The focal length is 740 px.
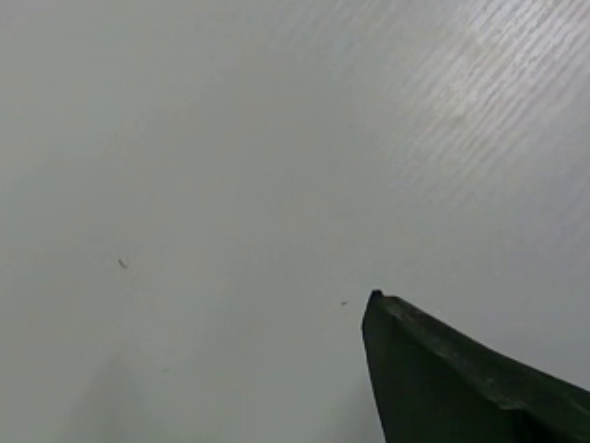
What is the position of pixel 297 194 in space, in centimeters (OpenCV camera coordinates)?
(0.0, -0.8, 23.0)

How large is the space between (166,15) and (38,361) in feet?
0.414

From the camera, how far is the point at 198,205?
0.237 m

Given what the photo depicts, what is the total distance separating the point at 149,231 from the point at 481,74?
113mm

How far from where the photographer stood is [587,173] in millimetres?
214

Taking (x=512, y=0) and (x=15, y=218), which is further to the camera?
(x=15, y=218)

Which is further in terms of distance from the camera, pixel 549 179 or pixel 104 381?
pixel 104 381

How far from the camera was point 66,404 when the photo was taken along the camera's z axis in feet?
0.798

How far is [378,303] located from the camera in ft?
0.477

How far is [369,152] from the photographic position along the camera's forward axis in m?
0.227

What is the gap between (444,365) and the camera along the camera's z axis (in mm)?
109

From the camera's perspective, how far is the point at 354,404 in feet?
0.735

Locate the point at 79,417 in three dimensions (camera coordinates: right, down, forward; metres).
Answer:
(-0.073, 0.067, 0.242)

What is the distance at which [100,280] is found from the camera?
0.243 m

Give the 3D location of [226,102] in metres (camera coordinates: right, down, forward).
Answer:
(-0.023, -0.038, 0.237)

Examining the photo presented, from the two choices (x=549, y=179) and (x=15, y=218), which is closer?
(x=549, y=179)

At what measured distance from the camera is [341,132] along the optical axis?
9.00 inches

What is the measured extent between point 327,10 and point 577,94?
0.075 meters

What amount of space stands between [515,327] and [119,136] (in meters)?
0.137

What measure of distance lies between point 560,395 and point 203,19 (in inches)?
7.03

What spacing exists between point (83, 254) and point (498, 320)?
0.435ft
